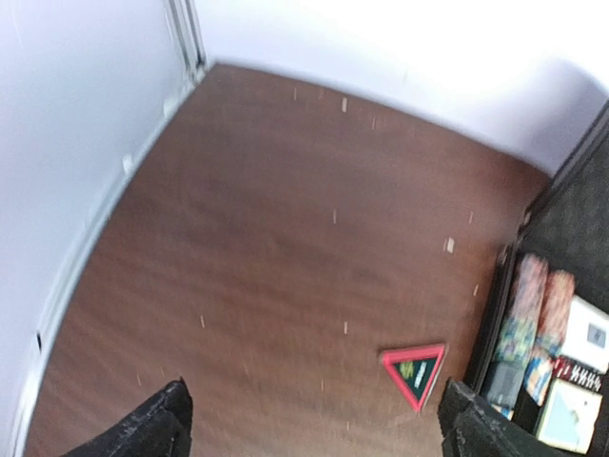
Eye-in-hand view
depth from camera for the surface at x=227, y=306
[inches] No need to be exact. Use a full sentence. In this image, the depth of the surface at x=227, y=306 is roughly 11 inches.
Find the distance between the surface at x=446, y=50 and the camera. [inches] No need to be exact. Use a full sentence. In camera coordinates, the surface at x=446, y=50 has a depth of 12 inches.
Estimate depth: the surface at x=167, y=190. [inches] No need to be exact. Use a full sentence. Looking through the camera, the surface at x=167, y=190 is about 13 inches away.
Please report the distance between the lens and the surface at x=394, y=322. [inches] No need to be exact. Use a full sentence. The range from the camera to the surface at x=394, y=322 is 11 inches.
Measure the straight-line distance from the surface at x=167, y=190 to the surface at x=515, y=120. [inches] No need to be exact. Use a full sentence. The distance separating the surface at x=167, y=190 and the surface at x=515, y=120 is roughly 17 inches.
